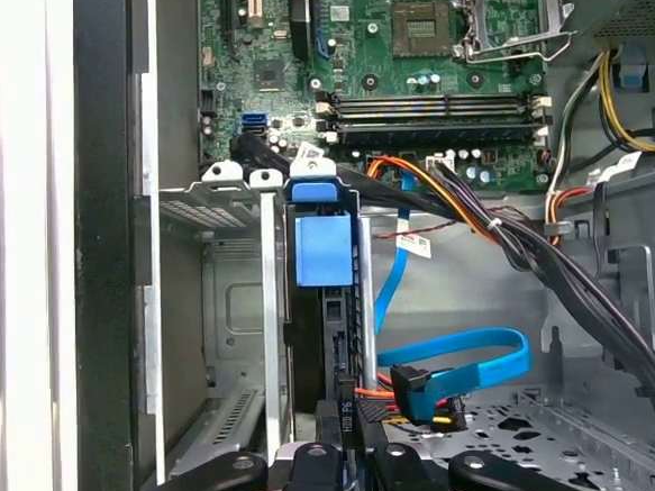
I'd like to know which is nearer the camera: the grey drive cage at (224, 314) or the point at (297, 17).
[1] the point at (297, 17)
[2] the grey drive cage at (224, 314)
1
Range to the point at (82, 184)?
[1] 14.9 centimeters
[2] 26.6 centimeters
1
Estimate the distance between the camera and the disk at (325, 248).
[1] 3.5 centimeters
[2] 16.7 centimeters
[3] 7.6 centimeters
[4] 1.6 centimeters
2
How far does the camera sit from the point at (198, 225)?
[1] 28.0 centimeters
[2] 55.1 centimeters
1
